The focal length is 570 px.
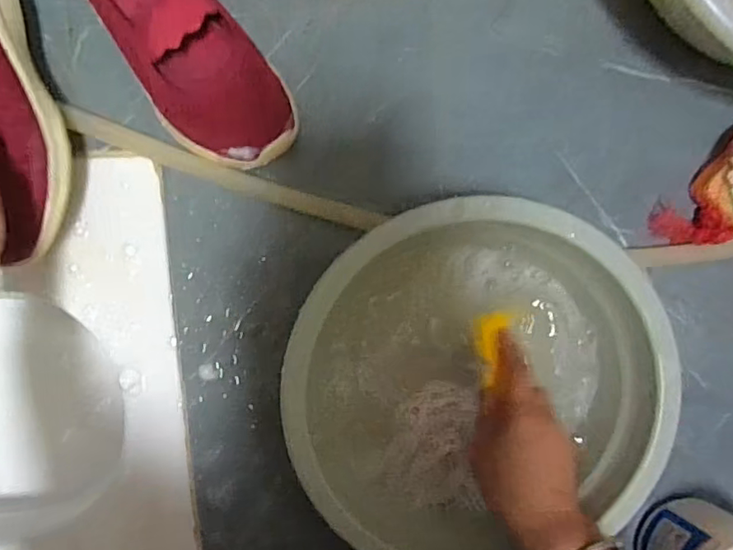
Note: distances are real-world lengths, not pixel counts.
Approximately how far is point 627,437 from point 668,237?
0.597 ft

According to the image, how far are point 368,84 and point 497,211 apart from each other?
0.17 m

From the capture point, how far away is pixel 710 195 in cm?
51.0

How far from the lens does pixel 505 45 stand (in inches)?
19.92

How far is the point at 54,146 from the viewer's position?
41.6 centimetres

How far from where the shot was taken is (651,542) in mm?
505

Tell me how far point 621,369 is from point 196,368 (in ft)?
1.13

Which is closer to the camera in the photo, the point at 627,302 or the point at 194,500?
the point at 627,302

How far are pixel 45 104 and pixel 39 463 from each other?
349mm

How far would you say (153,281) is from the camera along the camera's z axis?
47.9 centimetres

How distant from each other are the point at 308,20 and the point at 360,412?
12.78 inches

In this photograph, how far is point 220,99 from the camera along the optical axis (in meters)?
0.44

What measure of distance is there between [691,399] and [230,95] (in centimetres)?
48.5

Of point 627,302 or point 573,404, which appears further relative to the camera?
point 573,404

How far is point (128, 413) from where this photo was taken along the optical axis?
478 millimetres

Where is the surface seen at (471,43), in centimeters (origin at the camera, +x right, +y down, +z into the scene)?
(8.3, -18.8, 50.2)

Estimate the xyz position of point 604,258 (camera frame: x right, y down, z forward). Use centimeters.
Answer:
(16.4, -0.9, 41.7)

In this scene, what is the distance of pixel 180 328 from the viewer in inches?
18.84

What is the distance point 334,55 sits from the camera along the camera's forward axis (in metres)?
0.49

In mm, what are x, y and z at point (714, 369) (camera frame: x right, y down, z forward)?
(311, 88, 538)
